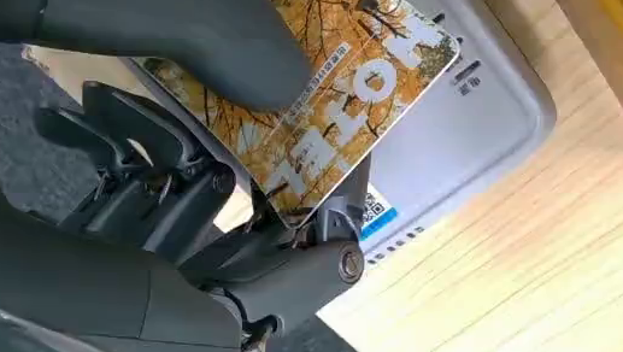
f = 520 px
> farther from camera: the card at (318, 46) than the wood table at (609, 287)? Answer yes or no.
No
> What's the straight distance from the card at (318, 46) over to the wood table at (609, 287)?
140mm
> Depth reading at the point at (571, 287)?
186mm
